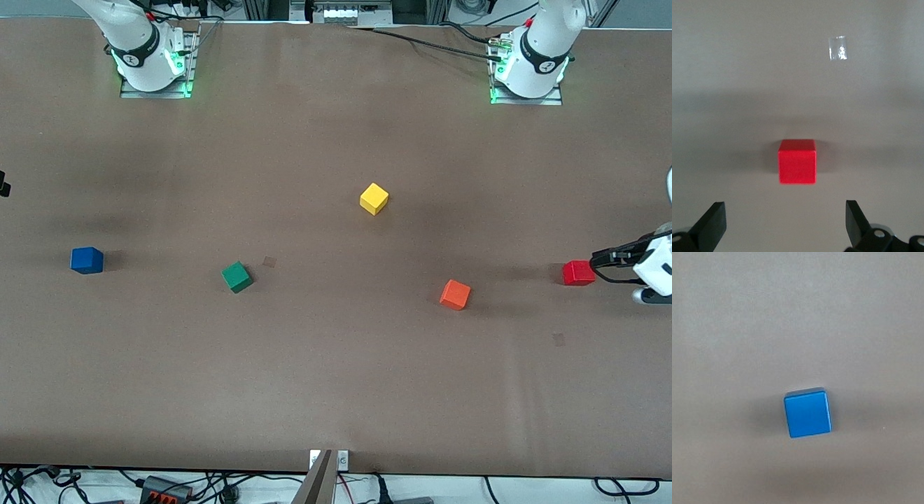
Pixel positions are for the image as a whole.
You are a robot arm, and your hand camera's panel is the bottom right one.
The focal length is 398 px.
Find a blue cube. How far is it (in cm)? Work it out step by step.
Location: (807, 413)
Edges: (804, 390), (812, 436)
Size in the image = sqrt((812 - 804)^2 + (436 - 390)^2) = 47 px
Actual size ≈ 5.4 cm
Depth = focal length * actual size / size in the image = 398 * 5.4 / 47 = 45.7 cm
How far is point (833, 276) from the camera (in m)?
0.475
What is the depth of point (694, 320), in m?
0.488
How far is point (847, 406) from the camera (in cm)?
50.9
